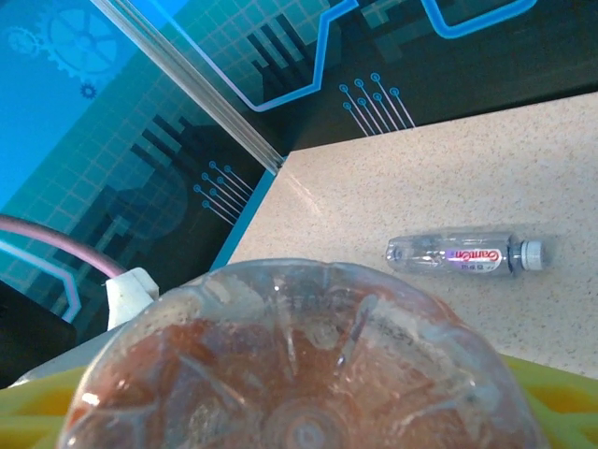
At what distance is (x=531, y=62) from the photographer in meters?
0.50

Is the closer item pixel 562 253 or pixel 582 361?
pixel 582 361

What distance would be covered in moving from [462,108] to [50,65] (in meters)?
0.76

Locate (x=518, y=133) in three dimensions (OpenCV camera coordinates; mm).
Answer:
(321, -140, 535)

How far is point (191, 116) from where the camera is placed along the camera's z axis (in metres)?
0.87

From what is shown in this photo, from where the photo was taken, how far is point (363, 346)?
0.07 meters

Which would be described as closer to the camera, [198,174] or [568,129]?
[568,129]

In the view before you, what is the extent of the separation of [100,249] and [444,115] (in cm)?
71.3

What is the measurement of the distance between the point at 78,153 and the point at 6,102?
13.5cm

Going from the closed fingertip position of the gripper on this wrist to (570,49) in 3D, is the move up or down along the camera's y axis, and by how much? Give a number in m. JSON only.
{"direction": "up", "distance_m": 0.267}

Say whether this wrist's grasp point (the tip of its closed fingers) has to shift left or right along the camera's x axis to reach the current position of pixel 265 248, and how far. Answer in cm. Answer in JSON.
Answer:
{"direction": "left", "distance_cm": 7.5}

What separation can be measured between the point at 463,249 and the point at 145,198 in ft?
2.16

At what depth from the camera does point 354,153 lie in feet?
2.53

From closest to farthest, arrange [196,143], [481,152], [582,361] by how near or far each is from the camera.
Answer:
[582,361] → [481,152] → [196,143]

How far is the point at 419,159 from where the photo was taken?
0.64 m

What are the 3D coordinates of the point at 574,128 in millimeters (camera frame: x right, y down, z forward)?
(364, -132, 481)

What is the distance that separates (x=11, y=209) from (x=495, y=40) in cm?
83.0

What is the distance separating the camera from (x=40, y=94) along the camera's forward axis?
2.209 feet

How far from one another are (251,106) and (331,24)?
1.070 feet

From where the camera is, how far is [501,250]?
395mm

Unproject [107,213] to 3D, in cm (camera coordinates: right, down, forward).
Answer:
(-39.7, -3.0, 75.1)

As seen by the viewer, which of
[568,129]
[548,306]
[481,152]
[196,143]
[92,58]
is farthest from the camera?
[196,143]

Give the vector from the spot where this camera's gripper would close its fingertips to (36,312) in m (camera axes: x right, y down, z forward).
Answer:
(-0.137, 0.009, 0.093)

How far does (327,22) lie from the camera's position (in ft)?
1.95

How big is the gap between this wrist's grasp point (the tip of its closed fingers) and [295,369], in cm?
2.8

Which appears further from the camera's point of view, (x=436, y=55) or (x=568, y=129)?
(x=436, y=55)

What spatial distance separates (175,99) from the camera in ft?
2.76
